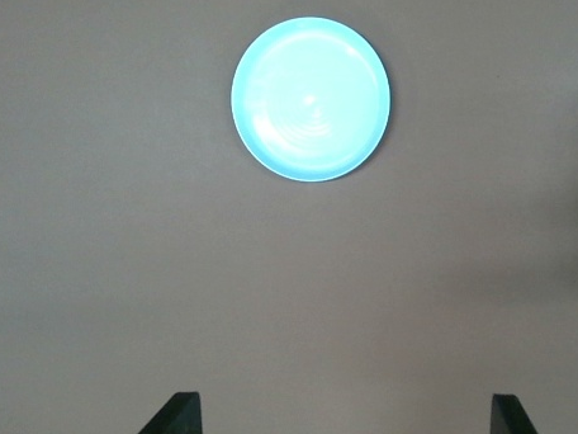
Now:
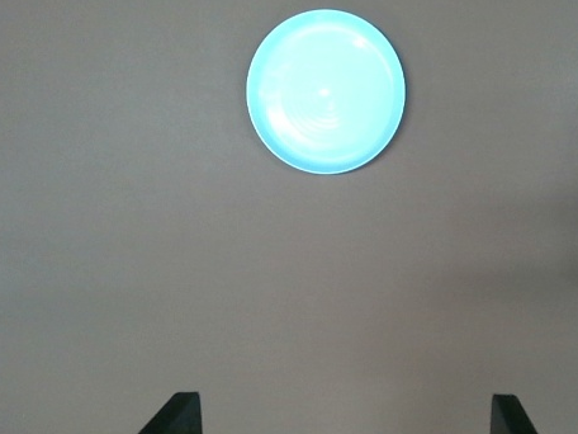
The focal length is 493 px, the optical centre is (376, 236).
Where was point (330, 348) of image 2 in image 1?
[323, 356]
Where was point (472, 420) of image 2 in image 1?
[467, 425]
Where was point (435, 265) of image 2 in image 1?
[426, 270]
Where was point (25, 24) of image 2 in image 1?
[10, 40]
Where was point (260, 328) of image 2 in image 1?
[252, 337]
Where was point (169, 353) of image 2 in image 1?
[161, 365]
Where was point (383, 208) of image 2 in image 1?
[372, 214]
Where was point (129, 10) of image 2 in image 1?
[113, 23]
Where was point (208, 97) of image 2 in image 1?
[194, 107]
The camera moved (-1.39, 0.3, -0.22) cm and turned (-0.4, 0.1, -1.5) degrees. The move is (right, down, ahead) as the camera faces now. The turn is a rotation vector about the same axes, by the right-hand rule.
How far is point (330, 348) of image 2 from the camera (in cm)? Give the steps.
Match in image 1: (323, 356)
Lens distortion: small
Corrected for the turn = (323, 356) rotated by (0.4, -0.1, 1.5) degrees = (319, 351)
Parallax in x = 319 - 330 = -11 px
Pixels from centre = 319 - 376 = -57 px
Depth = (focal length * move right - pixels from centre * move ahead) / parallax = (493 * (-1.39) - (-57) * (-0.22)) / (-11) = (-685.27 - 12.54) / (-11) = -697.81 / (-11) = 63.4 cm
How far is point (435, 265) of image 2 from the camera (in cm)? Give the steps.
Match in image 1: (426, 270)
Lens distortion: small
Corrected for the turn = (426, 270) rotated by (0.4, -0.1, 1.5) degrees = (424, 268)
Parallax in x = 424 - 435 = -11 px
Pixels from centre = 424 - 376 = 48 px
Depth = (focal length * move right - pixels from centre * move ahead) / parallax = (493 * (-1.39) - 48 * (-0.22)) / (-11) = (-685.27 - (-10.56)) / (-11) = -674.71 / (-11) = 61.3 cm
